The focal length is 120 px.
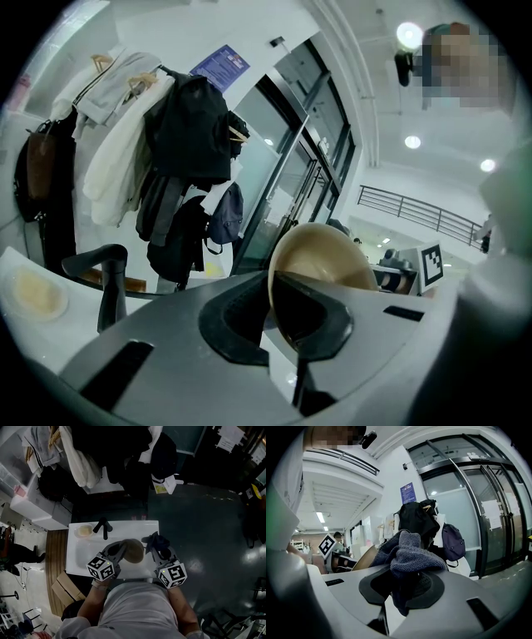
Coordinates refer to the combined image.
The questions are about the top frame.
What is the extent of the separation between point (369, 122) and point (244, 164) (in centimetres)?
423.7

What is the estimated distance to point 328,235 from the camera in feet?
0.426

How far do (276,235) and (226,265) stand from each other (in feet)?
4.658

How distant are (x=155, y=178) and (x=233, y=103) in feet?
2.688

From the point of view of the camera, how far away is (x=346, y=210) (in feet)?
12.066

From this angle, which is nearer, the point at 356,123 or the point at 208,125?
the point at 208,125

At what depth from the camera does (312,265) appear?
0.133m

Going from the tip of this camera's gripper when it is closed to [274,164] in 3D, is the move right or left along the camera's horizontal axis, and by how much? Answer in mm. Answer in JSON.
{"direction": "right", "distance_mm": 69}

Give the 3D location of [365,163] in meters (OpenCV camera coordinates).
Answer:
(3.878, -1.896, 4.166)

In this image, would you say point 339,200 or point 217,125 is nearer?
point 217,125

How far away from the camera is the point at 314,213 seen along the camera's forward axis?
2.821 metres

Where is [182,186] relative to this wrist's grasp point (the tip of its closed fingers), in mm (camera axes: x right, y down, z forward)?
(-390, -162, 379)

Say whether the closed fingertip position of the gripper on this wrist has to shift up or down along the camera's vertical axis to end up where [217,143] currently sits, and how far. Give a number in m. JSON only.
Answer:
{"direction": "up", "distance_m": 0.361}

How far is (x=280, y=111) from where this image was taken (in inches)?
61.13

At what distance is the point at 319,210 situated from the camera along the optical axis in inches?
114.14

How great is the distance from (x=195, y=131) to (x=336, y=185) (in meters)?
3.427

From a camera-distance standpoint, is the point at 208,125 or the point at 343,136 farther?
the point at 343,136

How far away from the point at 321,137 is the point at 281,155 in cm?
134.3

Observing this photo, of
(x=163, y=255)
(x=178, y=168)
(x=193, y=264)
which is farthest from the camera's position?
(x=193, y=264)

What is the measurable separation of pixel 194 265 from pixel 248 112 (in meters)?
1.669

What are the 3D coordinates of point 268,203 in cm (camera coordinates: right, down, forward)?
(-1.7, -9.9, 177.1)

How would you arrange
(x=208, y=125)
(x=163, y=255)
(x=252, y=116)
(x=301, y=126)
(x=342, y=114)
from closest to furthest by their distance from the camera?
(x=208, y=125) < (x=163, y=255) < (x=252, y=116) < (x=301, y=126) < (x=342, y=114)

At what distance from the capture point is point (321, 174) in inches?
100.36

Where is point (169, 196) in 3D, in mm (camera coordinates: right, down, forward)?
(-442, -60, 466)

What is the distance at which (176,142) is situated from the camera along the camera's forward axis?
0.375 meters

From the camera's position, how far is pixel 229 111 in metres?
0.617

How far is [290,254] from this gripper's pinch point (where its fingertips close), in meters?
0.024
